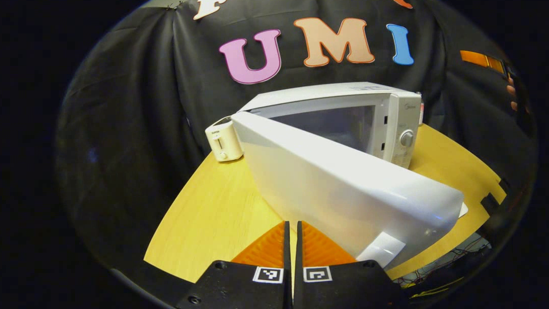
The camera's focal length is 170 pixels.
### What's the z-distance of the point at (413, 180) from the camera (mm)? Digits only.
76

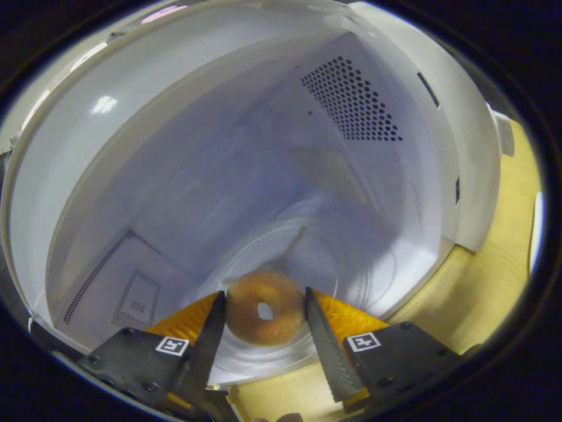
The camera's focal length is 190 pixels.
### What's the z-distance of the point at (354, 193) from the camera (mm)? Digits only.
171

